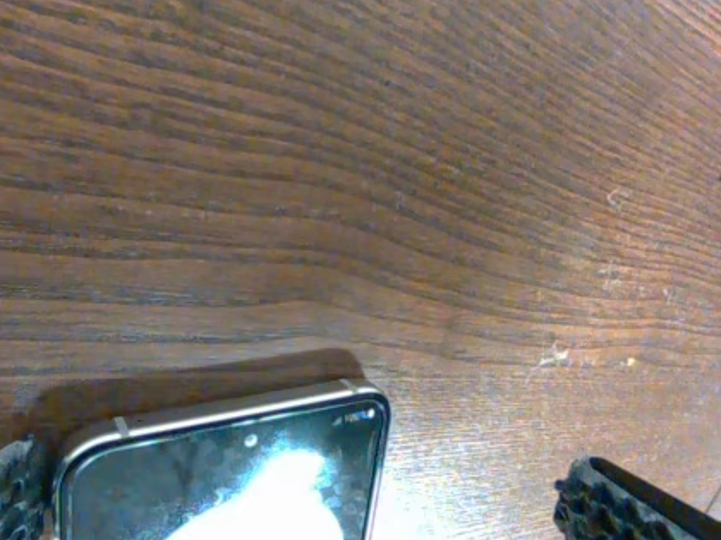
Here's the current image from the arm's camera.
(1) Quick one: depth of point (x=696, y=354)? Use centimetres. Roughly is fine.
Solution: 24 centimetres.
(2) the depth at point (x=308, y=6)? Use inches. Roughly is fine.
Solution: 4 inches.
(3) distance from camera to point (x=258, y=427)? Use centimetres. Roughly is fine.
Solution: 11 centimetres.
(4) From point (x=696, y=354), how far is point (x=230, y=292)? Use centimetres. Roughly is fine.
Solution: 21 centimetres.
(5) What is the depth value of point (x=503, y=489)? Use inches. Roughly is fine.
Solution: 7 inches.
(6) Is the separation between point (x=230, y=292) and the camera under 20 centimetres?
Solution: Yes.
